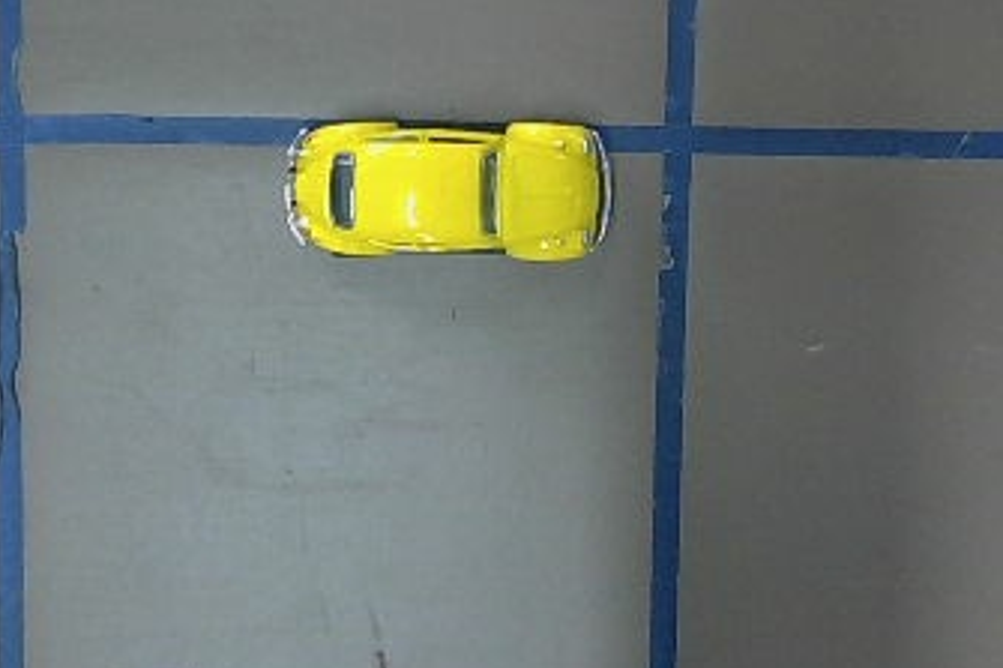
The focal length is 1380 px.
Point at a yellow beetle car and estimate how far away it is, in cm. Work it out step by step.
Location: (378, 190)
Opposite edges: (288, 187), (609, 192)
Size in the image = √((609 - 288)² + (192 - 187)²) = 321 px
Real size ≈ 11.2 cm
Distance from the camera = focal length × real size / size in the image = 1380 × 11.2 / 321 = 48.1 cm
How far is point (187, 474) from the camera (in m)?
0.510
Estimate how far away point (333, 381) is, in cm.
50.7
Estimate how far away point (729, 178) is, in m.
0.496
